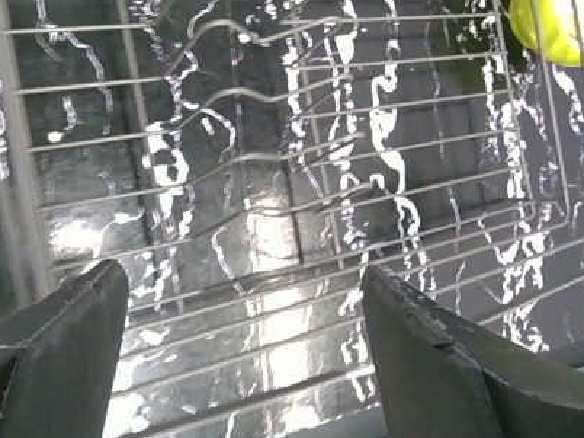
How do pixel <244, 435> and pixel <397, 127> compare, which is closer to the camera?
pixel <244, 435>
How far off is pixel <84, 393> from whoever took this picture in inches?
4.4
Check whether the distance from the camera to pixel <39, 428> exceeds 7 inches. (Y/N)
N
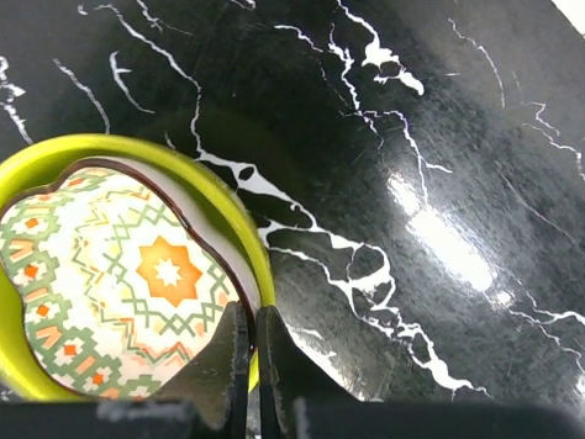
How do pixel <46, 154> and pixel <322, 308> compare, which is closer to the camera?
pixel <46, 154>
How far off is pixel <112, 426> from whoever took this picture in inches?
1.2
Check whether the distance from the camera to pixel <396, 231> exceeds 18 inches. (Y/N)
N
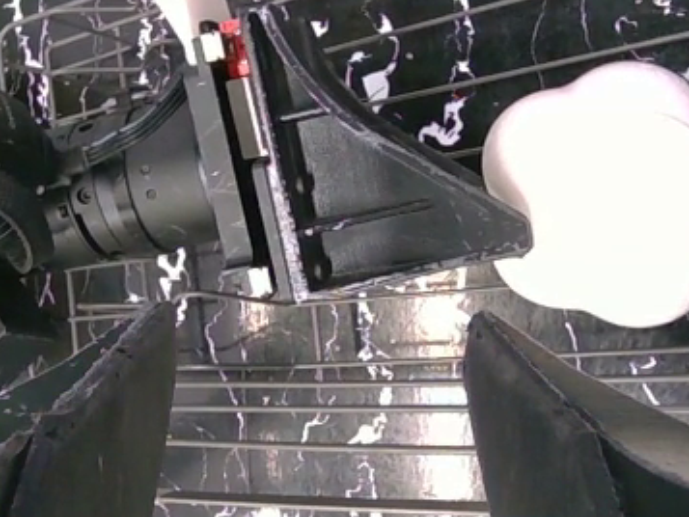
How do pixel <620, 31> and pixel <659, 247> compare, which is closer to the camera?
pixel <659, 247>
How far off is pixel <635, 45> from whoever took this picture in inches?
12.4
Check whether the distance from the camera to pixel <149, 325> exceeds 2 inches. (Y/N)
Y
